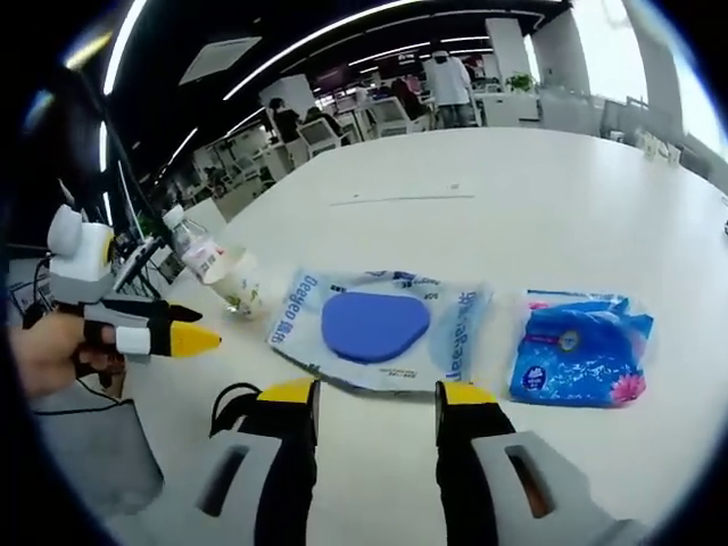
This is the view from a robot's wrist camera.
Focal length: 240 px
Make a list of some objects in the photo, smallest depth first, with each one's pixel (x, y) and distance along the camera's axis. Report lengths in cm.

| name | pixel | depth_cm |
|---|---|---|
| wet wipes package | [385, 331] | 20.7 |
| paper cup | [237, 278] | 24.4 |
| plastic bottle | [193, 245] | 24.6 |
| white office chair | [389, 114] | 217.0 |
| white office chair | [319, 137] | 246.6 |
| white office chair | [250, 171] | 397.8 |

